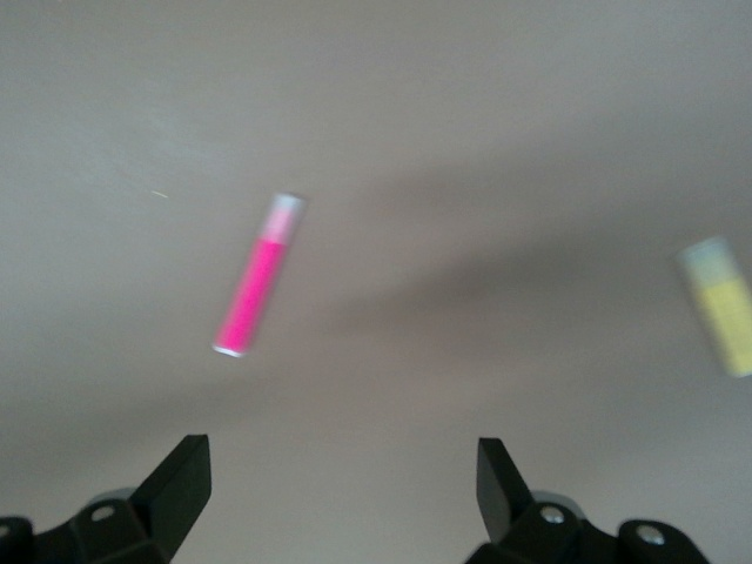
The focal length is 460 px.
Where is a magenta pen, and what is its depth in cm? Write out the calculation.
Location: (260, 291)
Opposite edges: (228, 354), (292, 195)
Apparent size = √((292 − 228)² + (354 − 195)²) = 171 px
Actual size ≈ 13.5 cm
Depth = focal length × actual size / apparent size = 460 × 13.5 / 171 = 36.3 cm
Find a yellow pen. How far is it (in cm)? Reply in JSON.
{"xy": [723, 317], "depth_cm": 37.0}
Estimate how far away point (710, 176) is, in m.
0.337
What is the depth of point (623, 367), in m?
0.378
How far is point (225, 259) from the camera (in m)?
0.336
